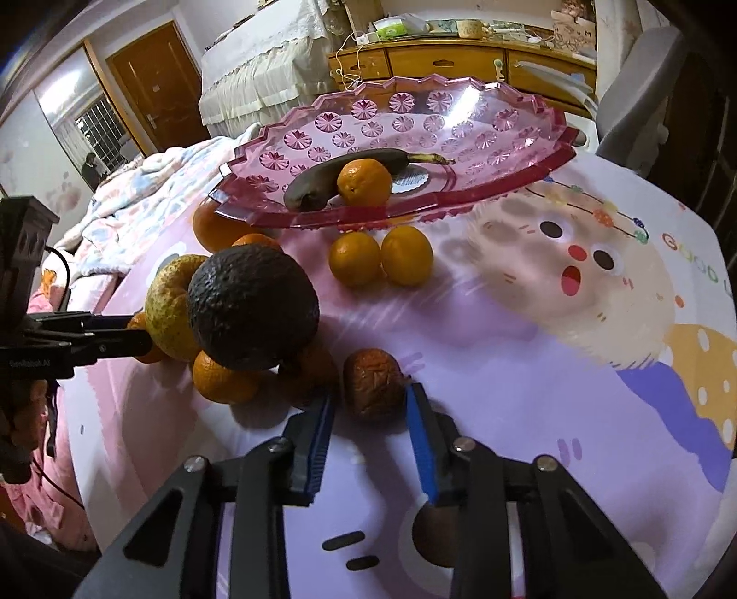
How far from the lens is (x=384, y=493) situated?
11.1cm

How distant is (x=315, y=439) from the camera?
0.084 metres

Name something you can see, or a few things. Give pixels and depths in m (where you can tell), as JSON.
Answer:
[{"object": "dark avocado", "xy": [254, 309], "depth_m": 0.094}, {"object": "blackened banana", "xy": [318, 182], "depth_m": 0.165}, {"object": "pink glass dish", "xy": [415, 217]}, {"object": "brown wrinkled fruit", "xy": [373, 392], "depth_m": 0.115}, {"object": "wooden desk", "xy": [461, 60]}]

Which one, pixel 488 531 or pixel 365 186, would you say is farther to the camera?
pixel 365 186

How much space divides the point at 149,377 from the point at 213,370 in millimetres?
126

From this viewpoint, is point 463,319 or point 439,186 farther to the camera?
point 439,186

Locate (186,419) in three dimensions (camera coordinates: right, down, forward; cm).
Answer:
(-12.6, 7.0, 15.4)

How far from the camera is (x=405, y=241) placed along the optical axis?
147 mm

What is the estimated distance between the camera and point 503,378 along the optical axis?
0.413ft

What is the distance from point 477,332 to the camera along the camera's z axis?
5.57 inches

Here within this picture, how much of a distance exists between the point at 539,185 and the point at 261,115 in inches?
70.84

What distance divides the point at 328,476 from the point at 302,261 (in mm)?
147

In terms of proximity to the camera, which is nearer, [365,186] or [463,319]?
[463,319]

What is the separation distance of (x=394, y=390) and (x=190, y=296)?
9.3 cm

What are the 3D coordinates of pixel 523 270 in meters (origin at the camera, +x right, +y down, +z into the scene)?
(0.094, -0.029, 0.154)

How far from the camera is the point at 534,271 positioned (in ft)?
0.497

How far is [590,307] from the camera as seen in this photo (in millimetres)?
130

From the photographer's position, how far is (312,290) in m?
0.123
